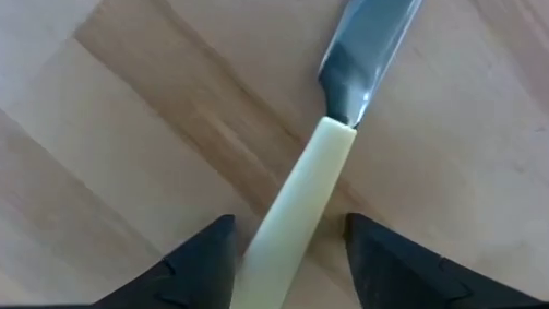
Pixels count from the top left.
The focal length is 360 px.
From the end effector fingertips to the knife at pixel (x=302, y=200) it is 0.6 inches.
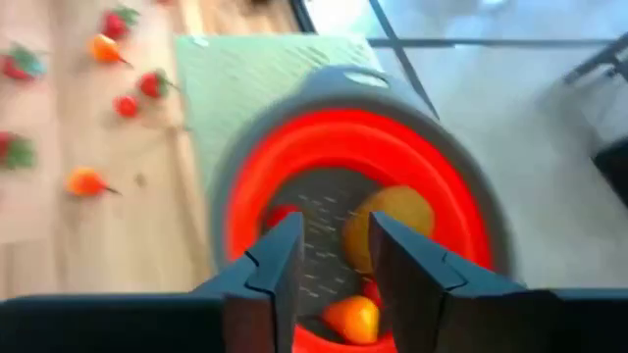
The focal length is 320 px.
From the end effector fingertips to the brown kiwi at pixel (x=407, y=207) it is 5.5 inches.
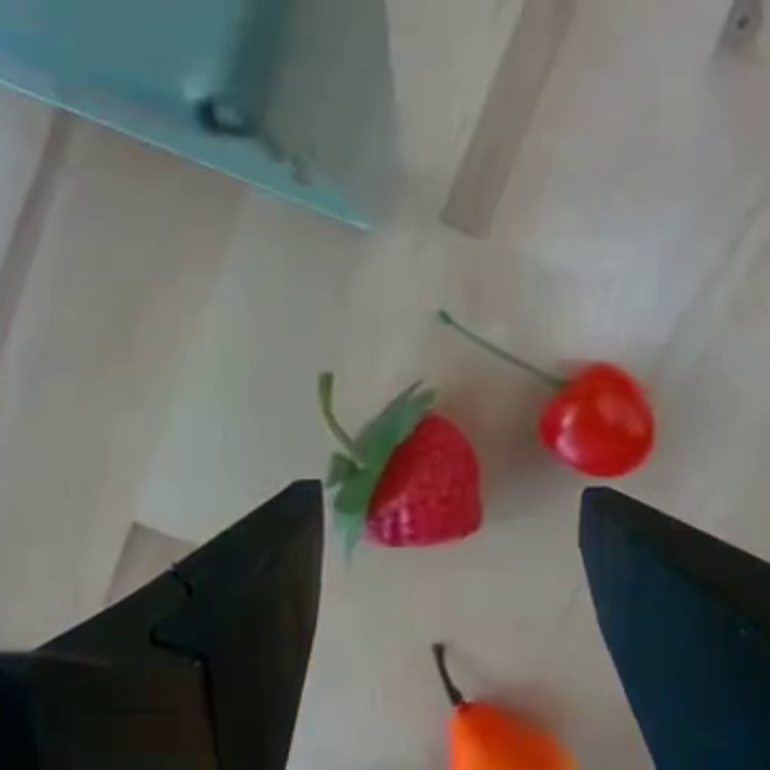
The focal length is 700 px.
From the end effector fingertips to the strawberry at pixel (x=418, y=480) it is 1.4 inches.
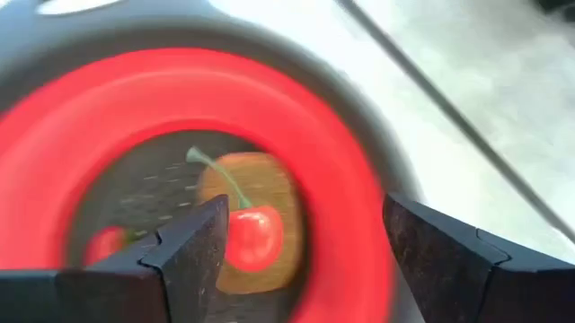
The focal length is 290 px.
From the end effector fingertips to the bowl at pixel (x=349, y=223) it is 2.0 inches.
